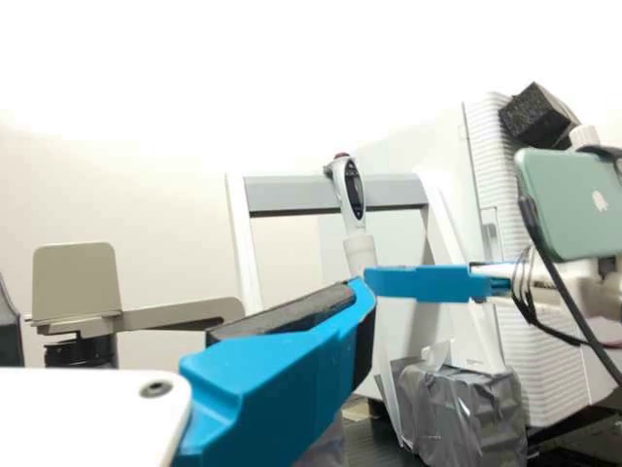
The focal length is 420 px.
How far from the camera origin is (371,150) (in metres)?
0.730

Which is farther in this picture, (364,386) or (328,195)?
(364,386)

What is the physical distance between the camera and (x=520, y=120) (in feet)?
1.740

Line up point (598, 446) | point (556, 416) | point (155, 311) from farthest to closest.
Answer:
point (598, 446), point (556, 416), point (155, 311)

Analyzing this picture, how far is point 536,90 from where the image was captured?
517 millimetres

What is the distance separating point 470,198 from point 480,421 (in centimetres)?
27.5

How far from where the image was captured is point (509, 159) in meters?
0.555

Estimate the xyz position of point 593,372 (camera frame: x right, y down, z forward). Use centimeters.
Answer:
(39.0, 19.2, 59.3)

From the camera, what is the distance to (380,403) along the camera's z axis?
73.7 centimetres

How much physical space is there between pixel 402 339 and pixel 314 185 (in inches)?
11.56

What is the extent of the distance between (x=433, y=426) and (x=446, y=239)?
0.232 meters

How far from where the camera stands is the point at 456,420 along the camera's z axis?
49.0 centimetres

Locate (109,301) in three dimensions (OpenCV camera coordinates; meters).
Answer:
(-0.185, 0.062, 0.392)

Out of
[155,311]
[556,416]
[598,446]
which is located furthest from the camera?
[598,446]

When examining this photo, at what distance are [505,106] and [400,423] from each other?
44.9 cm

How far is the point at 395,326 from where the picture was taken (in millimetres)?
678

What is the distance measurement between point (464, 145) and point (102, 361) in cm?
50.2

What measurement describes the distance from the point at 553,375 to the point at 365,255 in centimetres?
28.9

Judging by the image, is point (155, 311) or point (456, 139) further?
point (456, 139)

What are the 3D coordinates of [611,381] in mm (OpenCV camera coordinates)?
(434, 214, 618)

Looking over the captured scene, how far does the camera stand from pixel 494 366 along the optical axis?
1.629ft

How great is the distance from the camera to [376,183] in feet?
1.866
